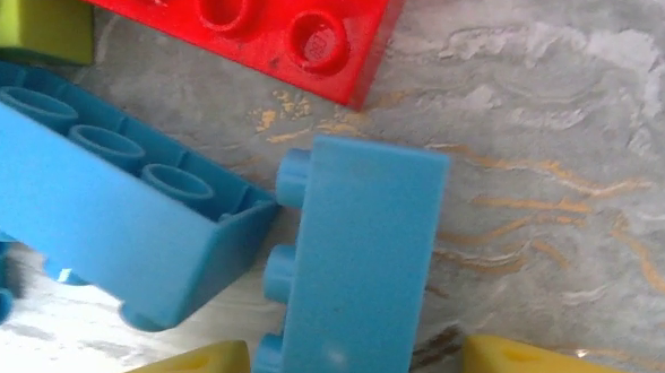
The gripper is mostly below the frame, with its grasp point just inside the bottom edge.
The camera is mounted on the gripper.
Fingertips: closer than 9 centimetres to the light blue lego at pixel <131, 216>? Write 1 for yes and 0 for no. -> 1
